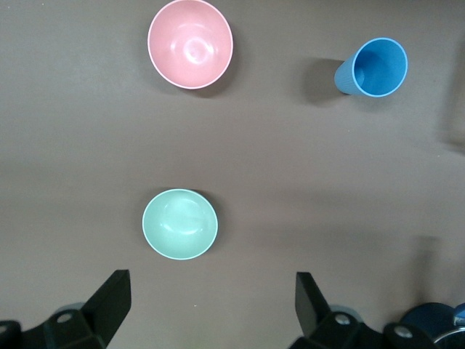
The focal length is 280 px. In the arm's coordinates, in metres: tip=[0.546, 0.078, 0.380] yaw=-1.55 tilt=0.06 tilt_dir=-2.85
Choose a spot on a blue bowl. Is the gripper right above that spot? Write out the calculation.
Blue bowl: at (179, 221)
Where the gripper would land: (223, 173)
Offset right in the picture ≈ -0.087 m
Offset up in the picture ≈ -0.092 m
Picture right, in the arm's axes = (cos(yaw), sin(yaw)) = (cos(-1.55), sin(-1.55)) = (0.021, -1.000)
Picture up, in the arm's axes = (-sin(yaw), cos(yaw)) = (1.000, 0.021)
Move = offset right × picture right + offset up × picture up = -0.087 × (0.021, -1.000) + (-0.092) × (1.000, 0.021) = (-0.094, 0.085) m
Target = tip + move = (0.546, 0.078) + (-0.094, 0.085) = (0.452, 0.163) m
Distance to move = √((-0.094)² + 0.085²) = 0.127 m
Lined up (within 0.02 m)? 0.127 ≥ 0.02, so no
